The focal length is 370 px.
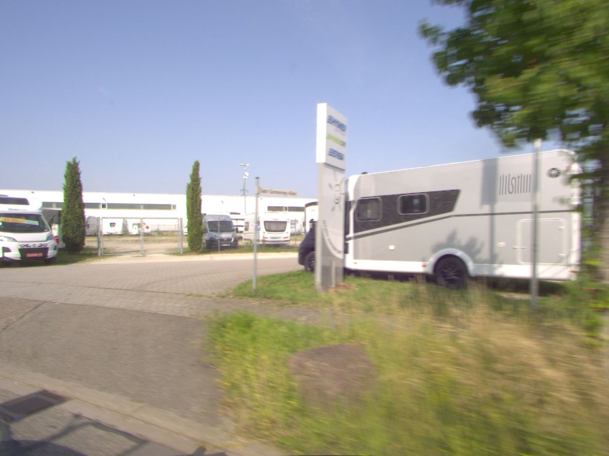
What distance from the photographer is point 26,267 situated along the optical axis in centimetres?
1455

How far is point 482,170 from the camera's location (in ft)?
25.4

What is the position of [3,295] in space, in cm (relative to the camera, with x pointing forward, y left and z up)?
(856, 656, -142)

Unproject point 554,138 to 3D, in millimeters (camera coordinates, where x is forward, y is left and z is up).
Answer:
(2316, -1608, 555)

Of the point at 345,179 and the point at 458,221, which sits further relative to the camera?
the point at 345,179

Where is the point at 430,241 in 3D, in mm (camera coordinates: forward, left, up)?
(8464, -2925, -305)

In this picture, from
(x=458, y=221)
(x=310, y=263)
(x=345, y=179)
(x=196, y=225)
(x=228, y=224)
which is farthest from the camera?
(x=228, y=224)

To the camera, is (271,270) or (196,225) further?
(196,225)

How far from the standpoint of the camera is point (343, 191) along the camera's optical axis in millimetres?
9066

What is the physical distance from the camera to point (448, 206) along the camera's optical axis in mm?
8148

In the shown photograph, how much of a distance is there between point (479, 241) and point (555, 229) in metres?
1.41

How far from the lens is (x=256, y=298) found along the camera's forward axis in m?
7.41

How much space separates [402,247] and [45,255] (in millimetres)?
14379

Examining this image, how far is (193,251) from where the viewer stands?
24.1 meters

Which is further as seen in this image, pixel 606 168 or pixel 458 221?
pixel 458 221

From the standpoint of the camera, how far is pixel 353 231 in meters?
9.83

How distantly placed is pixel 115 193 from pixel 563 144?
85.4 m

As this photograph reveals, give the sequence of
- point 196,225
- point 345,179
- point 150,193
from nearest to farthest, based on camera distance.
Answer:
1. point 345,179
2. point 196,225
3. point 150,193

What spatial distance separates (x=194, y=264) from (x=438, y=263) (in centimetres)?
1003

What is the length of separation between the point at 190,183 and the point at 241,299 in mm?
16160

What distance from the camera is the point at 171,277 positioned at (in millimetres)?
11027

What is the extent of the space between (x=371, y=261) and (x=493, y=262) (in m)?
2.92

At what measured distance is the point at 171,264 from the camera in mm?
15024
